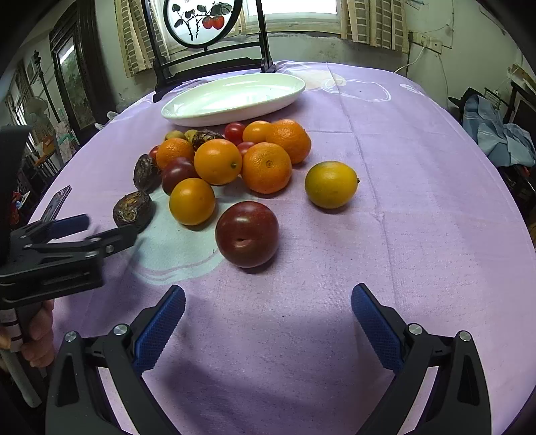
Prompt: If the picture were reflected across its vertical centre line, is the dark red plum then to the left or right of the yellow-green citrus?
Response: right

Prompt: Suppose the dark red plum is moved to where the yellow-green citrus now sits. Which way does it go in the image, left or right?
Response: right

